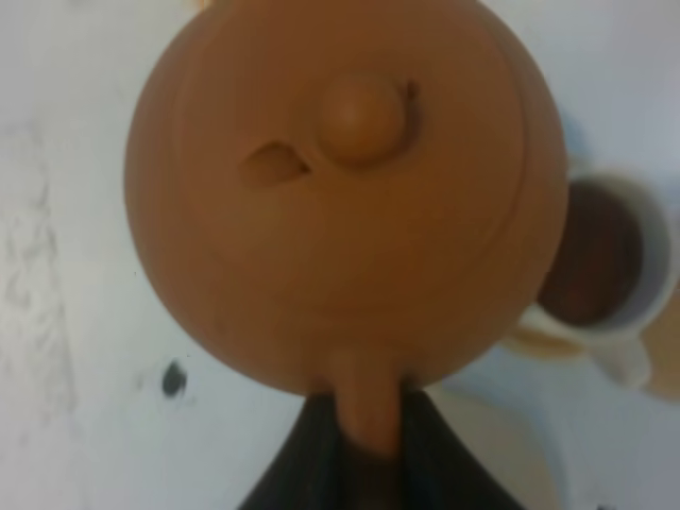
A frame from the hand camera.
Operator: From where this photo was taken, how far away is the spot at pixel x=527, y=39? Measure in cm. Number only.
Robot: 24.1
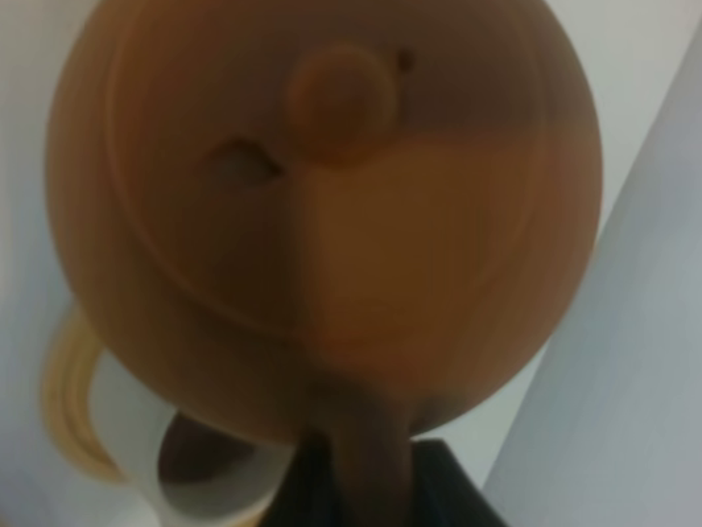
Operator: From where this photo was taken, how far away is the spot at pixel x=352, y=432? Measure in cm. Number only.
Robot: 10.6
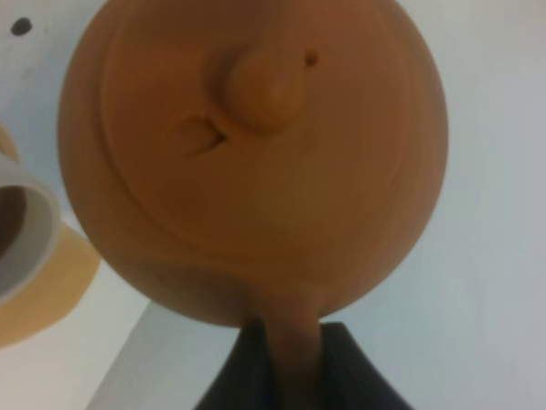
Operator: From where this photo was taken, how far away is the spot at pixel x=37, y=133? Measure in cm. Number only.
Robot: 23.9
